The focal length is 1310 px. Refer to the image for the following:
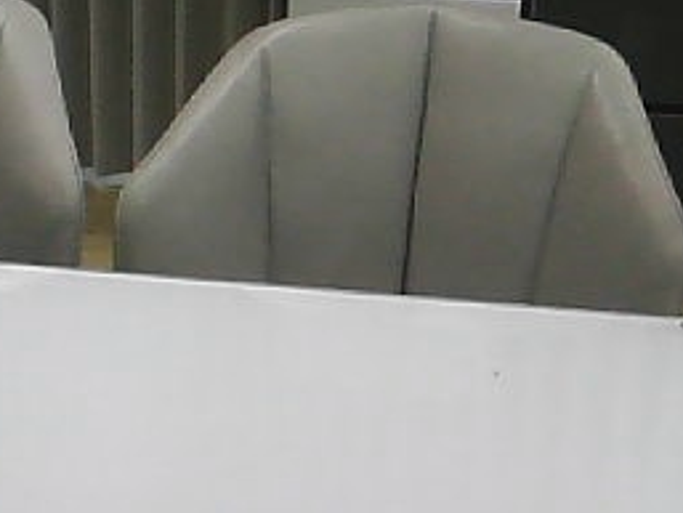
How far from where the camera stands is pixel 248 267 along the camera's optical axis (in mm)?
1158

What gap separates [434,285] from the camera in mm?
1176

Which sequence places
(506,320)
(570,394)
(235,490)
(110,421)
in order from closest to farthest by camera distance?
(235,490), (110,421), (570,394), (506,320)

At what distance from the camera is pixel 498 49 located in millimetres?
1180

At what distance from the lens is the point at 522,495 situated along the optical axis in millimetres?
611

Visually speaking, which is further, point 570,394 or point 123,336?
point 123,336

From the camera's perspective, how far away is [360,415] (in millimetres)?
690

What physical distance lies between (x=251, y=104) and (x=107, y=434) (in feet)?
1.856

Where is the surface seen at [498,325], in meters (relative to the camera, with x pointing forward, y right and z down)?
(0.842, 0.101, 0.045)

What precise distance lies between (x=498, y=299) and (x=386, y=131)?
18.2 centimetres

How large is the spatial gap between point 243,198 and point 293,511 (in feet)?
1.976

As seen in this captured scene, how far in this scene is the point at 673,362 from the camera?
2.588 feet

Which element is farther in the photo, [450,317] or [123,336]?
[450,317]

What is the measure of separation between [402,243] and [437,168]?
0.073 metres

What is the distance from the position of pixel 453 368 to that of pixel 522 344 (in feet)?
0.216

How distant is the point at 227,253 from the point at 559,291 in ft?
0.943

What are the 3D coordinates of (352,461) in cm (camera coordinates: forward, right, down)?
(63.5, 0.5, 10.0)

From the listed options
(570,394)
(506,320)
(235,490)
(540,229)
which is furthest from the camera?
(540,229)

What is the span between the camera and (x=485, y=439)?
0.669m

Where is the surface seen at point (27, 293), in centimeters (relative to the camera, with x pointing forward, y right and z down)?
(85.1, -20.6, 2.4)

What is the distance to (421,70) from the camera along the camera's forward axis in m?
1.198

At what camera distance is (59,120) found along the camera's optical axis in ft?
3.758

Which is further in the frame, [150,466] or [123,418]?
[123,418]
